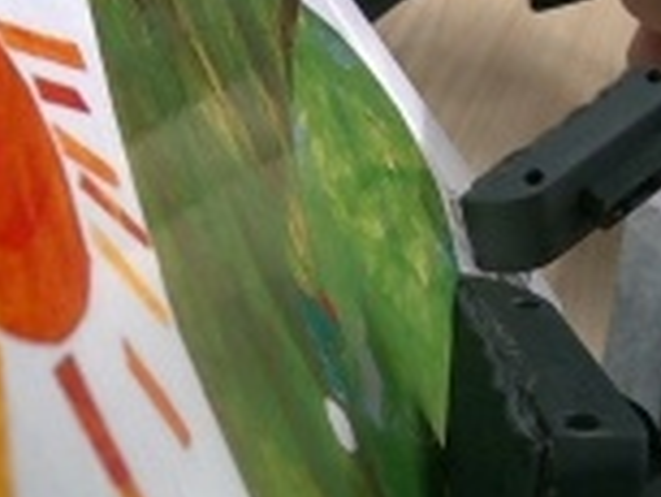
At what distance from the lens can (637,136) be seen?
151 mm

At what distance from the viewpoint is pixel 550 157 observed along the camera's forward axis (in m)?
0.150

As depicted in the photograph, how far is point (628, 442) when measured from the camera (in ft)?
0.248

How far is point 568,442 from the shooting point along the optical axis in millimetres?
75

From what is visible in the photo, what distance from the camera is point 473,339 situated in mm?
96

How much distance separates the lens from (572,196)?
0.149 metres

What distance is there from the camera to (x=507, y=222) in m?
0.148
